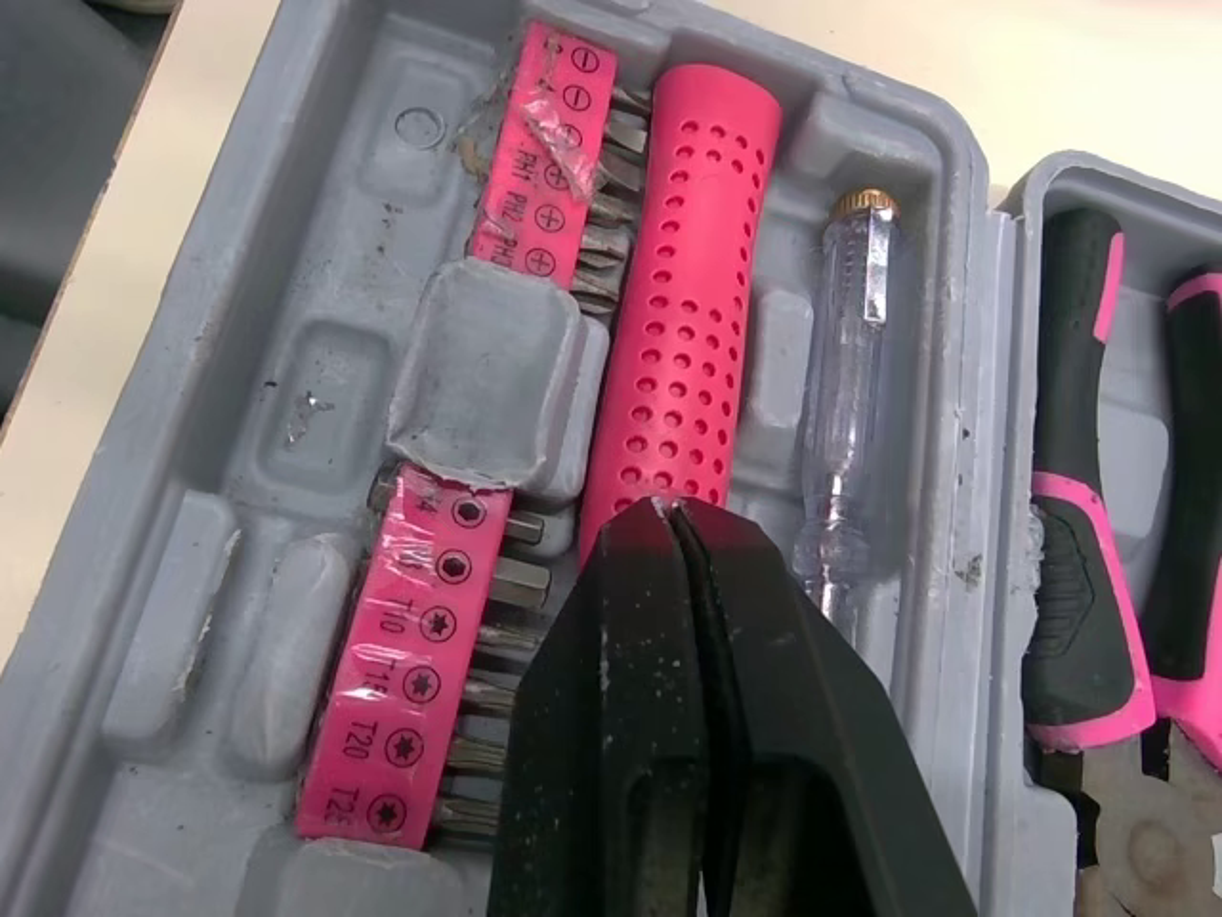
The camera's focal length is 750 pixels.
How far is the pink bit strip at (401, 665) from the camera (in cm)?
9.4
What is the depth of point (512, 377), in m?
0.11
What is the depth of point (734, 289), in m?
0.12
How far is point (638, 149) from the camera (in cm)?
13.1
